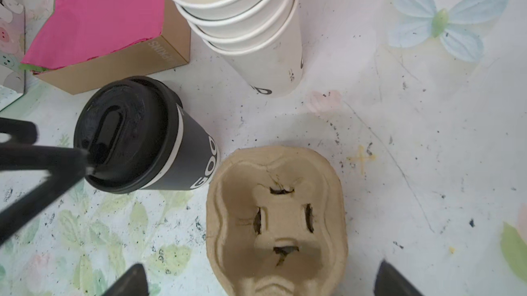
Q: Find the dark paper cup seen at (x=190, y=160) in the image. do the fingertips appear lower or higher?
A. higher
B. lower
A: B.
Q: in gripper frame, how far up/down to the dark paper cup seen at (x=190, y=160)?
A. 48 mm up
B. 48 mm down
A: B.
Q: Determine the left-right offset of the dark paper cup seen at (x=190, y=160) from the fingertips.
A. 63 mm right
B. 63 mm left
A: B.
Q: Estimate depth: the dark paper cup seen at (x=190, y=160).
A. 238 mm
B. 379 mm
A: A.
